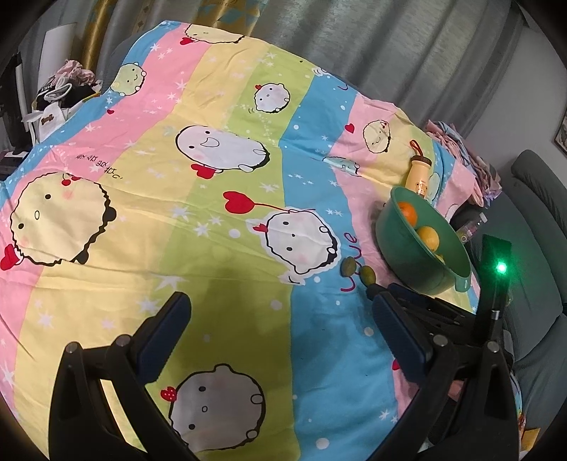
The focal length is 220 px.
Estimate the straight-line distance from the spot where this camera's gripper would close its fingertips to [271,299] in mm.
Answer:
70

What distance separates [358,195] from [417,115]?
36.78 inches

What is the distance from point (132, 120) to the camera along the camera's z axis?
28.2 centimetres

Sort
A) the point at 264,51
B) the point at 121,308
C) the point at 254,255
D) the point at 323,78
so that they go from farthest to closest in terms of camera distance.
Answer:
the point at 323,78
the point at 264,51
the point at 254,255
the point at 121,308

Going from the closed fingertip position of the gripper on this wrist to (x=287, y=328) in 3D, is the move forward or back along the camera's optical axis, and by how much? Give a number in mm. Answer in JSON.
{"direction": "forward", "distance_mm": 49}

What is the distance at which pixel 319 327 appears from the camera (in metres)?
0.192

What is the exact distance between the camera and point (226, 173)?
0.969 feet

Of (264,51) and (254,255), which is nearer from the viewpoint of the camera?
(254,255)

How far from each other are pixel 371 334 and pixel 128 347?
0.226m

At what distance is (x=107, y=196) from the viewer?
17.9cm

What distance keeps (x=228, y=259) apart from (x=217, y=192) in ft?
0.328

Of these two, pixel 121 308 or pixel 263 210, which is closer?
pixel 121 308

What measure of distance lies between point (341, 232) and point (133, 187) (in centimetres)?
28.6

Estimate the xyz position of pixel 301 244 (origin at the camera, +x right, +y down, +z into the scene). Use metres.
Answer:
(0.019, 0.015, 0.258)

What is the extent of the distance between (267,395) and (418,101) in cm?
129.2

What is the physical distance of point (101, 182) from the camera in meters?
0.184

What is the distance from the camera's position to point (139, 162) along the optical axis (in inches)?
9.17

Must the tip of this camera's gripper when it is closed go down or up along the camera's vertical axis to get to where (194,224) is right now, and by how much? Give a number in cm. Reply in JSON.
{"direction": "up", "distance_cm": 4.3}

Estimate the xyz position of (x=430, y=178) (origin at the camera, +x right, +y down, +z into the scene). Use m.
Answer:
(0.466, -0.171, 0.565)

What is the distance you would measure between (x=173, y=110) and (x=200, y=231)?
321mm

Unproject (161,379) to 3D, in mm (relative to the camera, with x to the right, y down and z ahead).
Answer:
(-87, 105, 109)

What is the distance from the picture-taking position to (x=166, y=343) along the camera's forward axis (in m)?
0.076

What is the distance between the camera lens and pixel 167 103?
34.7 cm

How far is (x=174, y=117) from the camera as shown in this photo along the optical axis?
0.346m

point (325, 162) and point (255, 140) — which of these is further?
point (325, 162)

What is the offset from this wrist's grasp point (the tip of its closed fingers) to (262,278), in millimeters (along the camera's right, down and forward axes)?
(-21, 10, 74)

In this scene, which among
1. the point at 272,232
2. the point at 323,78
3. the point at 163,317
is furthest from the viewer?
the point at 323,78
